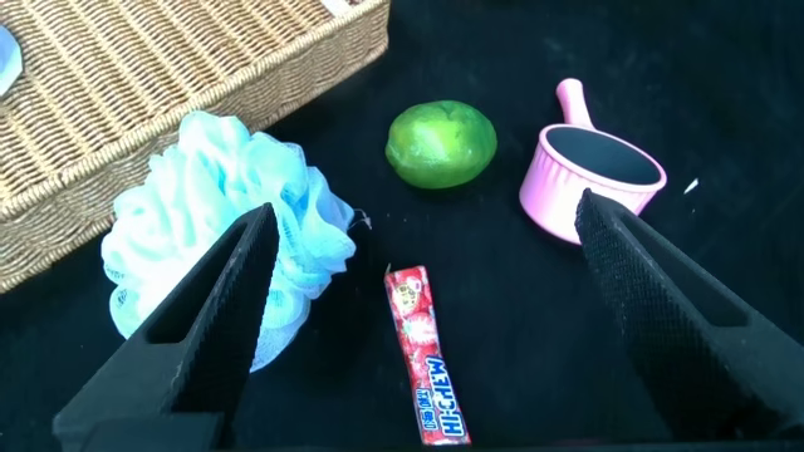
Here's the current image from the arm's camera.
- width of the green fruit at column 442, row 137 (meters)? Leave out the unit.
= 0.079
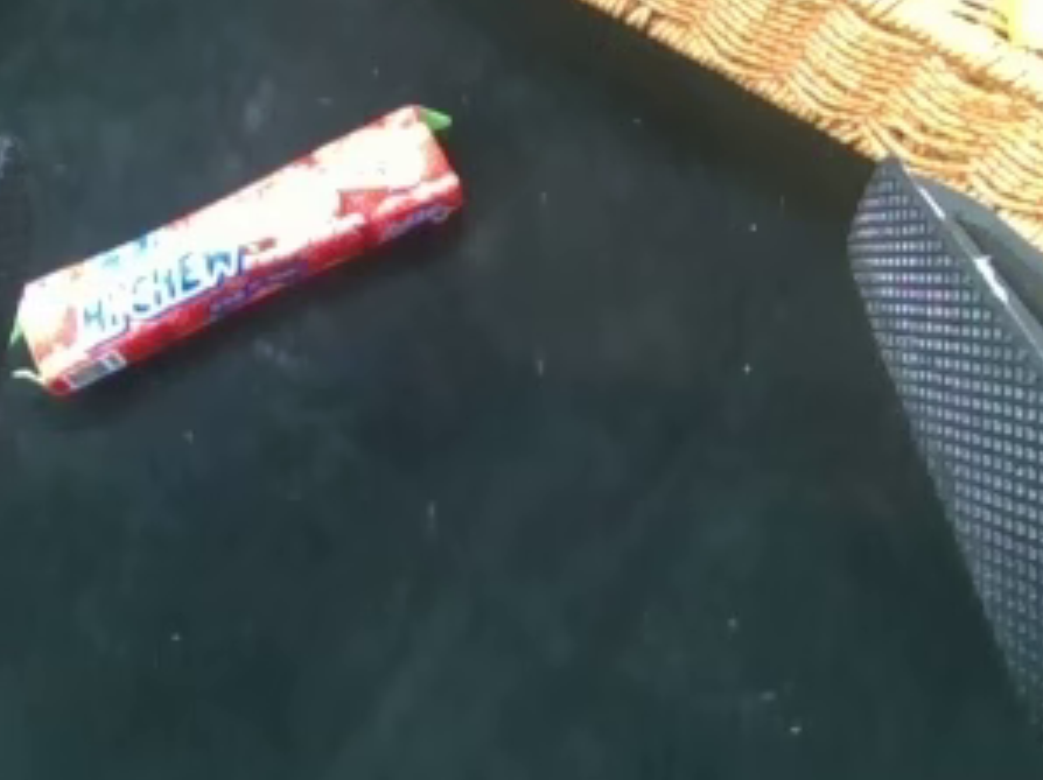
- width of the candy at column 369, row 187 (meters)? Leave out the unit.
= 0.029
